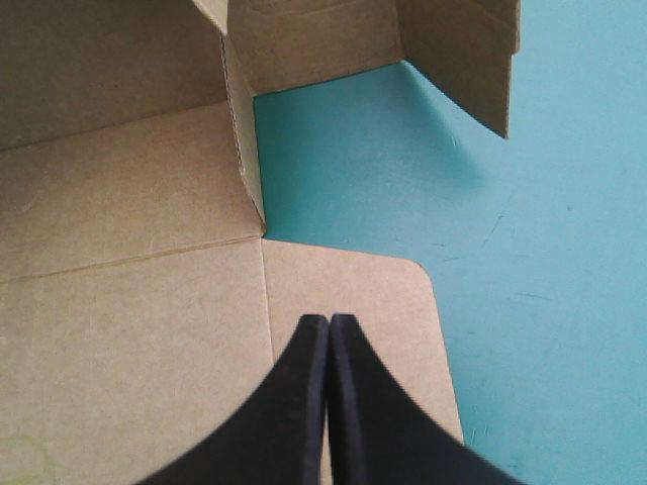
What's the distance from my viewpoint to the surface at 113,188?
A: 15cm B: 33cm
B
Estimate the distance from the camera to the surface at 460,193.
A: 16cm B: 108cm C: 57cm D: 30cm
D
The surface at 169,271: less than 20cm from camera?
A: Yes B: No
B
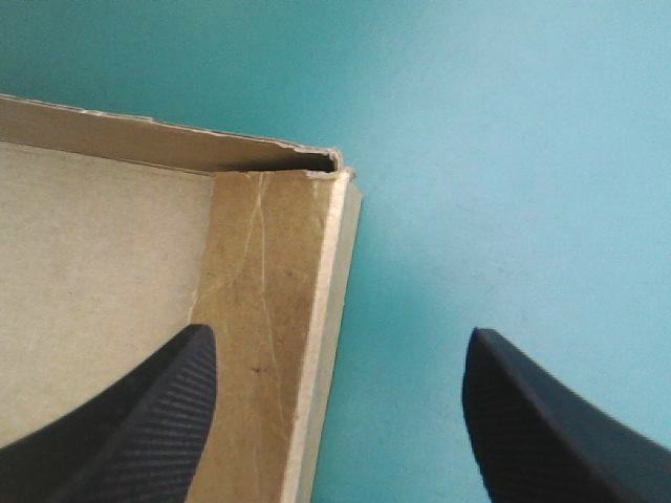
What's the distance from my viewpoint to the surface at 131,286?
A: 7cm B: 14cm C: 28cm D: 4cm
C
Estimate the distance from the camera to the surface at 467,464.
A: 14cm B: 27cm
B
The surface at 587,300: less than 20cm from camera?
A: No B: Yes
A
